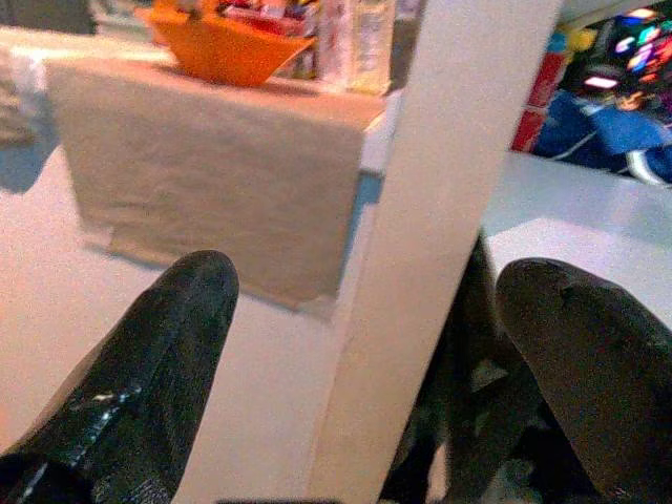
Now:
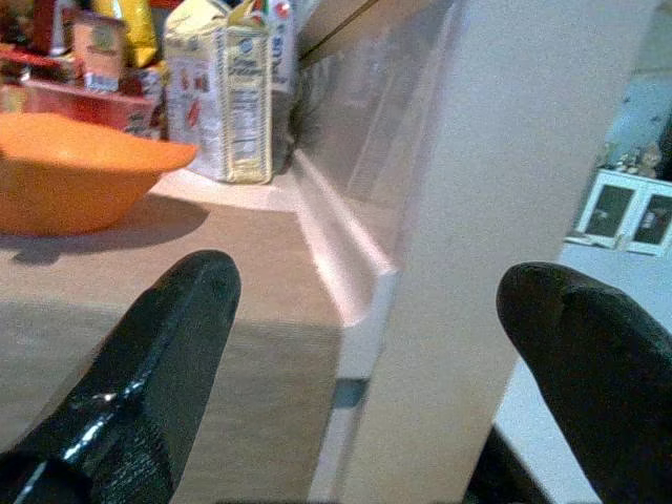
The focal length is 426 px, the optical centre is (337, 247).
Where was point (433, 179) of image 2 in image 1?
[427, 22]
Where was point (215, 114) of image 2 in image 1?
[347, 34]
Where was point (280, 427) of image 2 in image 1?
[325, 199]
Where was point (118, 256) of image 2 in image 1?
[253, 92]
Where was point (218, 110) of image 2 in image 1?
[350, 31]
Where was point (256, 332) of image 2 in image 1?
[313, 124]
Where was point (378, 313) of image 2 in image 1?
[389, 121]
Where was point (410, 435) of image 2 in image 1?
[412, 227]
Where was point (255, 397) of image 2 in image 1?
[310, 171]
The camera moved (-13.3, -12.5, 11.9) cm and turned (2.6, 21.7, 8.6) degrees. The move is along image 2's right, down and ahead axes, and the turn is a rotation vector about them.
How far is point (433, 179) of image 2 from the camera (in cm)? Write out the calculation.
Same point in image 1: (427, 22)
Lens distortion: small
Without the rotation = (427, 22) rotated by (-2.6, -21.7, -8.6) degrees = (231, 46)
Disparity in x = 231 − 433 = -202 px
Pixels from centre = 231 − 337 = -106 px
Depth = (focal length × move right − pixels from centre × move ahead) ÷ disparity = (426 × (-13.3) − (-106) × 11.9) ÷ (-202) = (-5665.8 − (-1261.4)) ÷ (-202) = -4404.4 ÷ (-202) = 21.8 cm
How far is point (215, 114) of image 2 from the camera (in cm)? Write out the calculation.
Same point in image 1: (347, 34)
Lens distortion: small
Without the rotation = (347, 34) rotated by (-2.6, -21.7, -8.6) degrees = (147, 55)
Disparity in x = 147 − 215 = -68 px
Pixels from centre = 147 − 337 = -190 px
Depth = (focal length × move right − pixels from centre × move ahead) ÷ disparity = (426 × (-13.3) − (-190) × 11.9) ÷ (-68) = (-5665.8 − (-2261)) ÷ (-68) = -3404.8 ÷ (-68) = 50.1 cm
